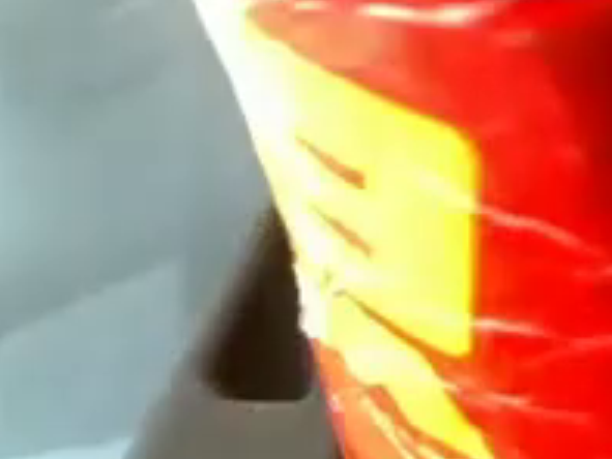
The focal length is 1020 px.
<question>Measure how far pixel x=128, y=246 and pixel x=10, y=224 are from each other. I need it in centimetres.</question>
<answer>3 centimetres</answer>
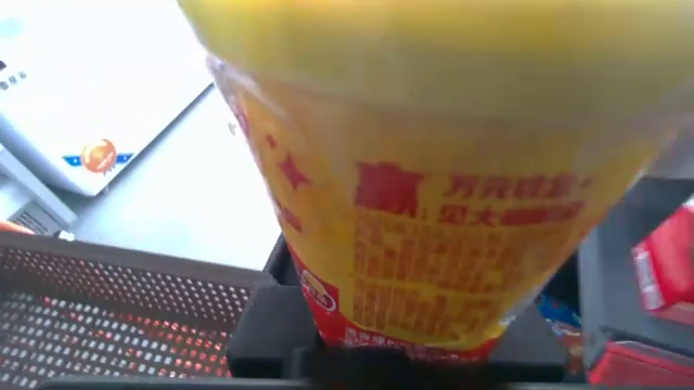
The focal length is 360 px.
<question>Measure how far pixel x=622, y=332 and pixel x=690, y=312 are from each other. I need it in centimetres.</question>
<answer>3 centimetres</answer>
